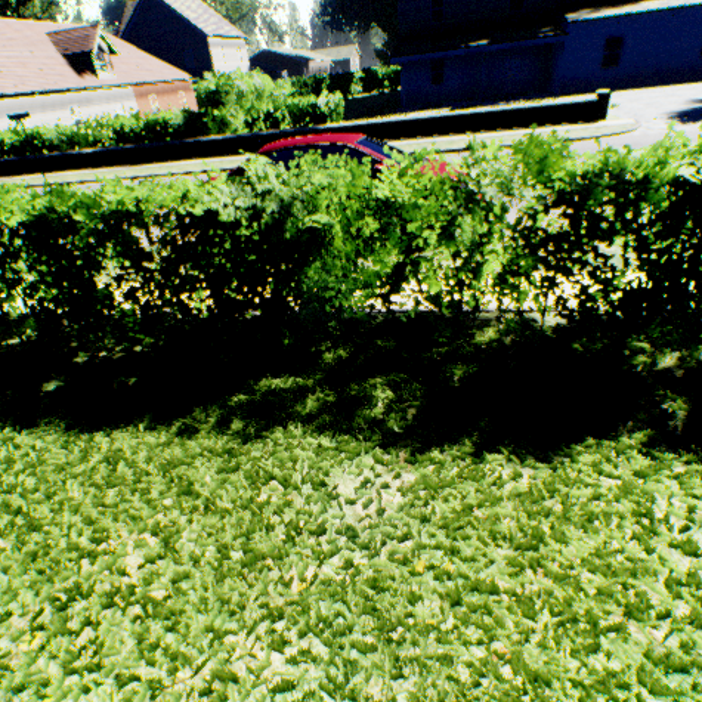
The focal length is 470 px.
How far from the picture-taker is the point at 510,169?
4.09 m

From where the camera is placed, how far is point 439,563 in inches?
107

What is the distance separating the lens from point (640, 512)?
9.61ft

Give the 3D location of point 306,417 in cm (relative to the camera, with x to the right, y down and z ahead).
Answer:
(-39, 60, 409)

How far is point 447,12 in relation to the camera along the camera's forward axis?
1326 inches

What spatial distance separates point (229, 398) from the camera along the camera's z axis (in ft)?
14.6

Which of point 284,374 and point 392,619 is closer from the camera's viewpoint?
point 392,619

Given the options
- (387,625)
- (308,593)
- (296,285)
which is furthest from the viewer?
(296,285)

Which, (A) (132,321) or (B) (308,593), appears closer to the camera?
(B) (308,593)

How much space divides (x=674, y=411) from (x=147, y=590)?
4.05m

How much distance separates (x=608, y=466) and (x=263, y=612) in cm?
249

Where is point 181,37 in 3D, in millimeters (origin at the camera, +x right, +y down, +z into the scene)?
(-17471, -31663, 51061)

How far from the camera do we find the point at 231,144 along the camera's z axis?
2046 centimetres

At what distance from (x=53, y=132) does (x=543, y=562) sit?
1058 inches

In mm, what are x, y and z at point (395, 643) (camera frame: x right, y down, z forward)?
(229, 1528, 2334)

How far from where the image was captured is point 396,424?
3964 millimetres

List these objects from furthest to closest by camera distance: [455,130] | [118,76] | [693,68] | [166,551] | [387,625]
[118,76], [693,68], [455,130], [166,551], [387,625]

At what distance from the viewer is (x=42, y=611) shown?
2.68 m

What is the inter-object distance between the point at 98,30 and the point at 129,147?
20471mm

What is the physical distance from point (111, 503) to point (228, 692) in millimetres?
1782

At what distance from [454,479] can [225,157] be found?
20128 millimetres

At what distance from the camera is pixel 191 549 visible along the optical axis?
303 cm

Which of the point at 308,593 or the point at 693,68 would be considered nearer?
the point at 308,593
